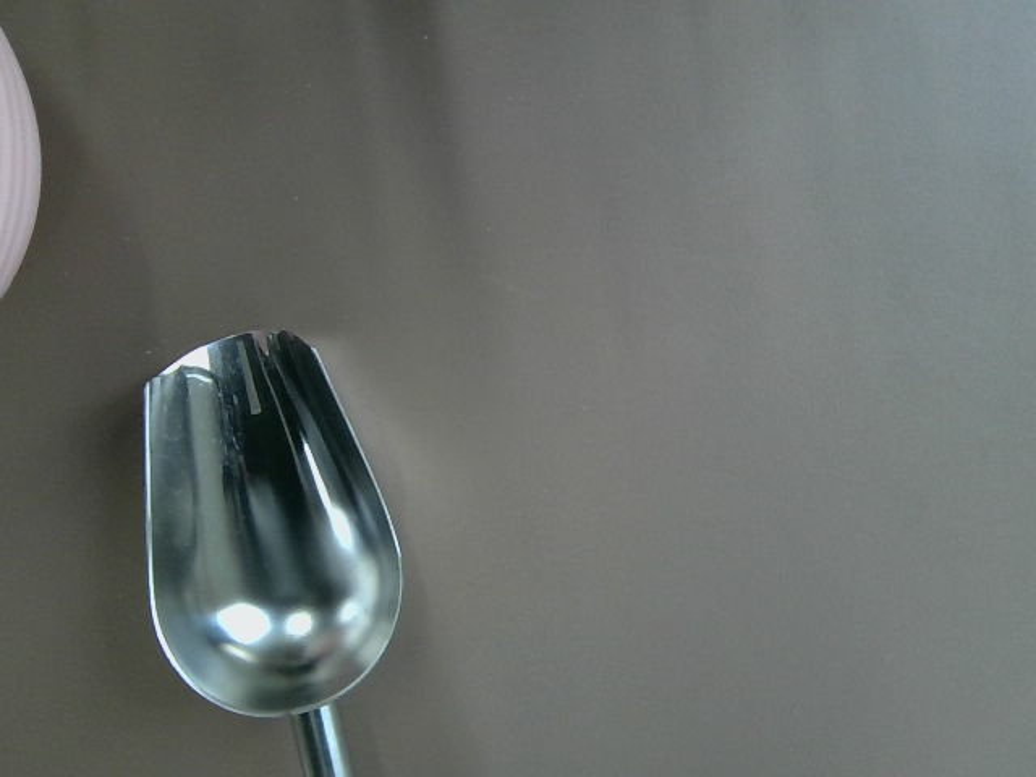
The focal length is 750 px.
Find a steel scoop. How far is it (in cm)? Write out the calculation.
Position in the image: (266, 533)
Opposite edges: (262, 336), (282, 716)
Size in pixels = sqrt((282 - 262)**2 + (716 - 336)**2) = 381 px
True size ~ 14.7 cm
Depth = focal length * true size / size in pixels = 750 * 14.7 / 381 = 28.9 cm
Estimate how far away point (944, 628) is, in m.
0.337
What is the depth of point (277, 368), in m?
0.300
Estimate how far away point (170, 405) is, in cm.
29.3
